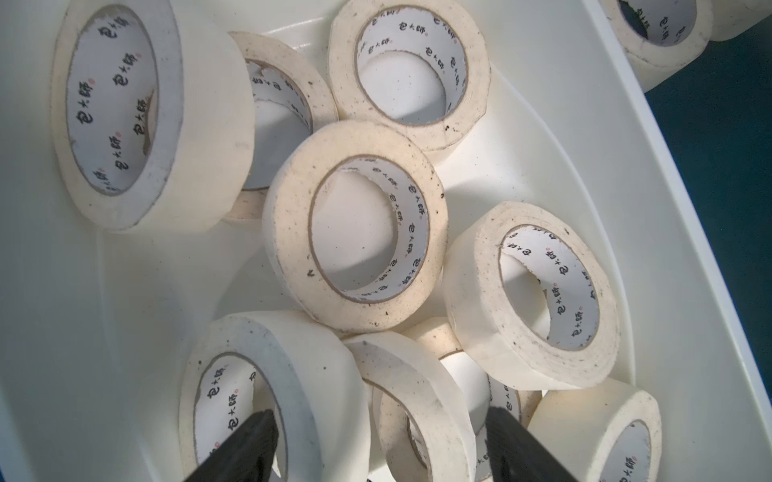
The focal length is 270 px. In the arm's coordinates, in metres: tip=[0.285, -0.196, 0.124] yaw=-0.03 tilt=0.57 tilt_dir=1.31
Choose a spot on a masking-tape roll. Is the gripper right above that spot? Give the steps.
Masking-tape roll: pixel (277, 345)
Where the gripper would land: (370, 364)
Gap right in the picture ~ -0.042 m
Gap up in the picture ~ 0.014 m
Picture right, in the arm's axes = (cos(yaw), sin(yaw)) = (cos(-0.03), sin(-0.03)) = (1.000, -0.030)
Picture up, in the arm's axes = (-sin(yaw), cos(yaw)) = (0.030, 1.000)
Move = gap right * picture right + gap up * picture up = -0.042 * (1.000, -0.030) + 0.014 * (0.030, 1.000) = (-0.042, 0.015) m
Target = tip + move = (0.285, -0.196) + (-0.042, 0.015) = (0.243, -0.181) m
Length of the move = sqrt((-0.042)**2 + 0.015**2) = 0.045 m
Lined up (within 0.02 m)? 0.045 >= 0.02, so no
